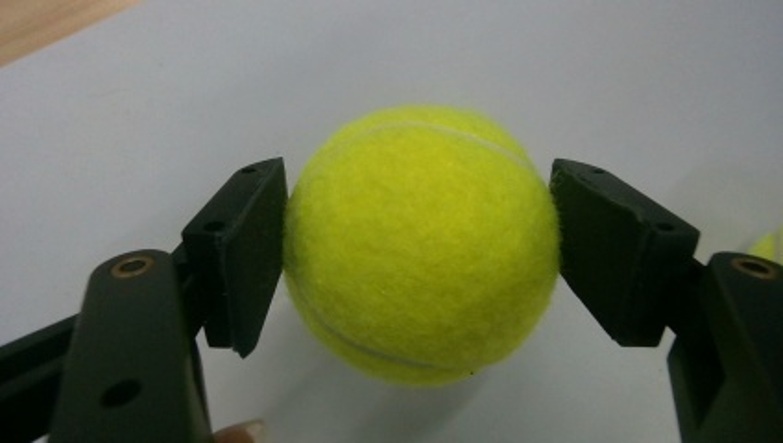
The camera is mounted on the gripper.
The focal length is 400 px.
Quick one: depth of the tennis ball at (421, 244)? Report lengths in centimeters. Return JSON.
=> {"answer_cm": 8.6}
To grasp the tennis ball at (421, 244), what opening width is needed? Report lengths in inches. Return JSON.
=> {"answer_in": 2.7}
